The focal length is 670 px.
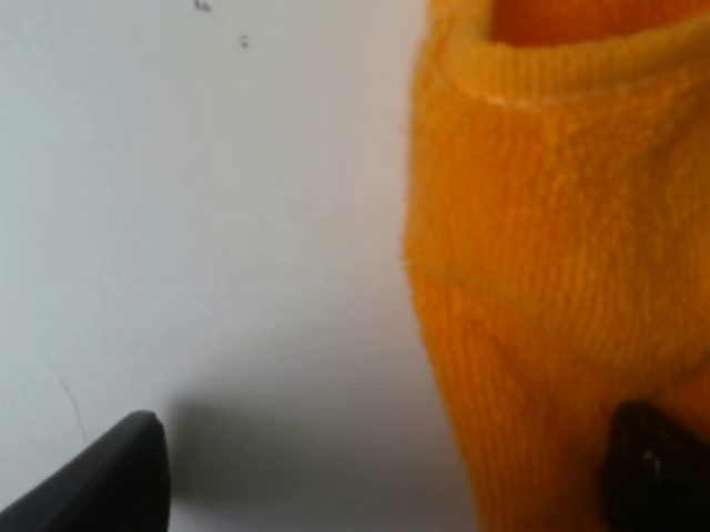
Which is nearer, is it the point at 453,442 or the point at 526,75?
the point at 526,75

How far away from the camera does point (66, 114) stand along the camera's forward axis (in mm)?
116

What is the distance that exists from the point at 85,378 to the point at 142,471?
0.095 feet

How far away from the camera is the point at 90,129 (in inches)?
4.59

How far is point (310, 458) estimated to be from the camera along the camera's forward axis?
12.7 cm

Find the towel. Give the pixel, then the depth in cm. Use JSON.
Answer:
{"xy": [556, 245], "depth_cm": 10.2}

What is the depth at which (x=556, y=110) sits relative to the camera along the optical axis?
9.7cm

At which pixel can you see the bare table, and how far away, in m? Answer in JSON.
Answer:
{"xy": [200, 201], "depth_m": 0.119}

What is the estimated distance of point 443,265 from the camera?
11.1 cm

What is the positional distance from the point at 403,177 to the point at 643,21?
0.148 ft

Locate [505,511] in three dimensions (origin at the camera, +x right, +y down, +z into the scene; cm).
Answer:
(2.5, 4.2, 11.4)

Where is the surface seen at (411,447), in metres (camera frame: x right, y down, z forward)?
(0.011, 0.035, 0.128)

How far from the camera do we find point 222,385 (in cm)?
12.4

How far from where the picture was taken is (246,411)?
0.409 ft

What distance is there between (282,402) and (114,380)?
0.099 ft

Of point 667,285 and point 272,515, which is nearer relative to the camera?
point 667,285

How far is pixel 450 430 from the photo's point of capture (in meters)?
0.128
